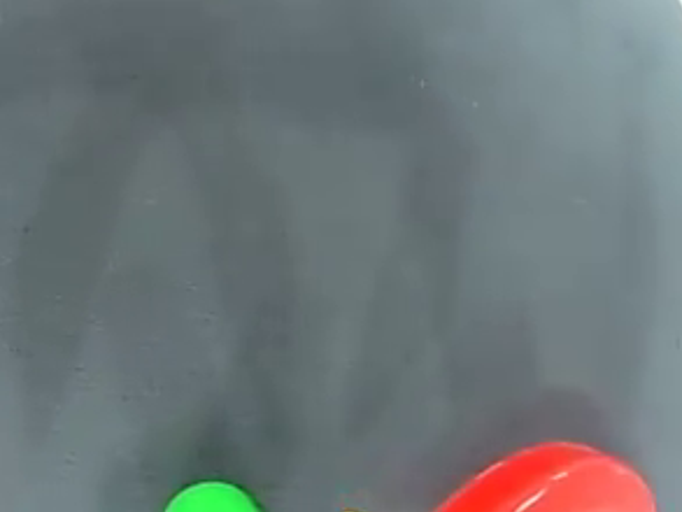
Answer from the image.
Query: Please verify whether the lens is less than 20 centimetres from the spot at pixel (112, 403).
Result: Yes.
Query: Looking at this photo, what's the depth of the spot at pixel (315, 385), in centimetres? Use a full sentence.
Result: Seen from the camera, the spot at pixel (315, 385) lies at a depth of 13.1 centimetres.
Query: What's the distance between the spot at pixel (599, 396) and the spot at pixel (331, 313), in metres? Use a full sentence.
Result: As the crow flies, the spot at pixel (599, 396) to the spot at pixel (331, 313) is 0.120 metres.
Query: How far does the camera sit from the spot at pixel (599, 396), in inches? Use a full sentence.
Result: The spot at pixel (599, 396) is at a depth of 6.8 inches.
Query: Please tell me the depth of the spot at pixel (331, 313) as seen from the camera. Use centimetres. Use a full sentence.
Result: From where the picture was taken, the spot at pixel (331, 313) is about 13.8 centimetres away.
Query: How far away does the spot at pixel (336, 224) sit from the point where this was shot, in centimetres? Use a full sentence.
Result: The spot at pixel (336, 224) is at a depth of 14.4 centimetres.
